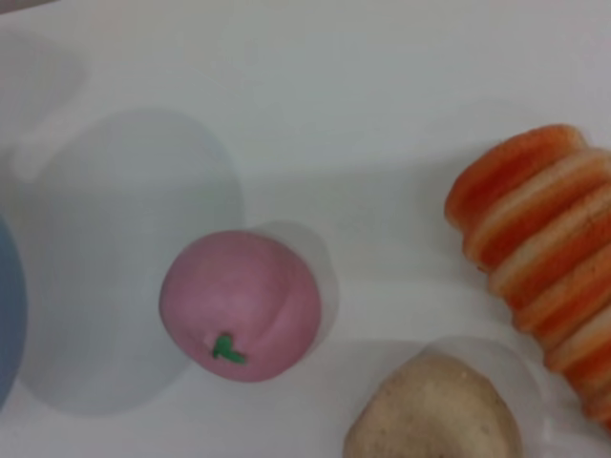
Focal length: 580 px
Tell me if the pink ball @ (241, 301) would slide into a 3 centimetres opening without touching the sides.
No.

